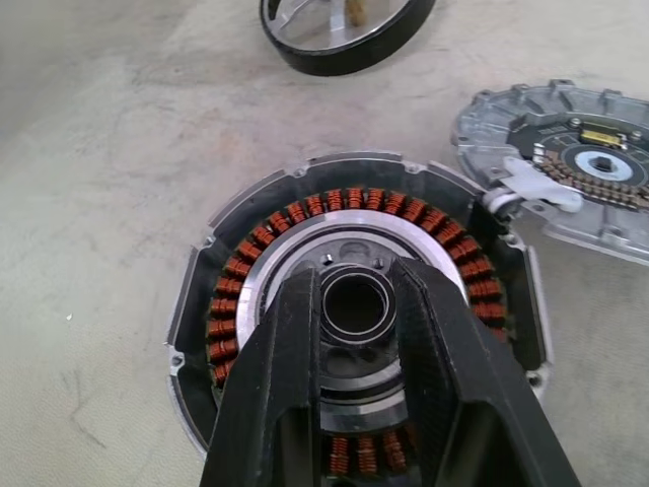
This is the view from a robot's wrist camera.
The spot at pixel [303, 210] vs the spot at pixel [523, 263]: is the first one nearer the camera? Format: JSON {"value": false}
The spot at pixel [141, 23] vs the spot at pixel [146, 151]: is the first one nearer the camera? Format: JSON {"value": false}
The spot at pixel [47, 186] vs the spot at pixel [345, 445]: is the first one nearer the camera? Format: JSON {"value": false}
How far away does the spot at pixel [564, 415] sit from the point where this was shot? In cm, please. Format: JSON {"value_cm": 10}
